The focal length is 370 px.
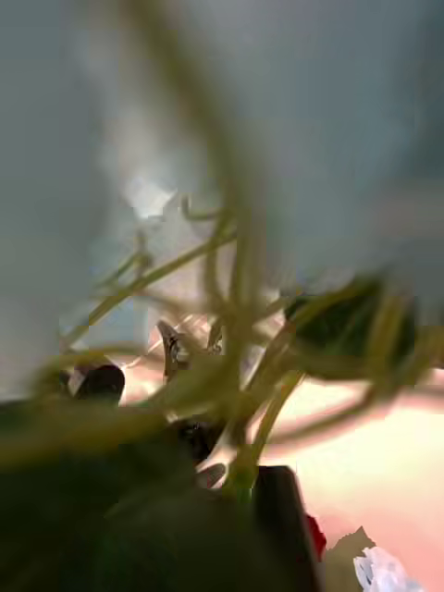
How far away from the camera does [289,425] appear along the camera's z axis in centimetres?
54.4

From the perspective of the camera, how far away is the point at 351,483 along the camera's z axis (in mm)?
417

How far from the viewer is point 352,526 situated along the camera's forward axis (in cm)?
38.0

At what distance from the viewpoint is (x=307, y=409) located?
54.6 cm

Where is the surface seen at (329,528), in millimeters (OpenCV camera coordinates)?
(123, 253, 392)

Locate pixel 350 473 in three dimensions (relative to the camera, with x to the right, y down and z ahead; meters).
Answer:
(0.157, 0.209, 0.427)

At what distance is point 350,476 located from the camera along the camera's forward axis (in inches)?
16.70

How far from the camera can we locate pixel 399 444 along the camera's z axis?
418 mm

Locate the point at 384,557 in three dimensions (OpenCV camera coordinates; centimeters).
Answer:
(15.9, 24.8, 34.2)

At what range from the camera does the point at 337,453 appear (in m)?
0.458

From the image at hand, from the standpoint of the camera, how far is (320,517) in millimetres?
407

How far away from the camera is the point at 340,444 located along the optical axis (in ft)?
1.523
